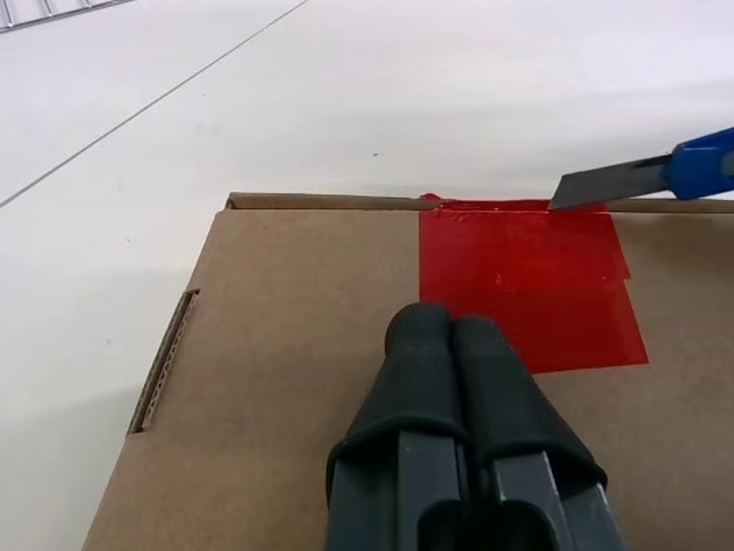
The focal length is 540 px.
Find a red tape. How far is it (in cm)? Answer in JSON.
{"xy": [526, 265], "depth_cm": 12.9}
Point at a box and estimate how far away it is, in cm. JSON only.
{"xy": [693, 313], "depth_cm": 11.8}
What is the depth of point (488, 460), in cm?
6.1
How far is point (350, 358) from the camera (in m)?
0.11
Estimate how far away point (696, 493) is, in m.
0.09
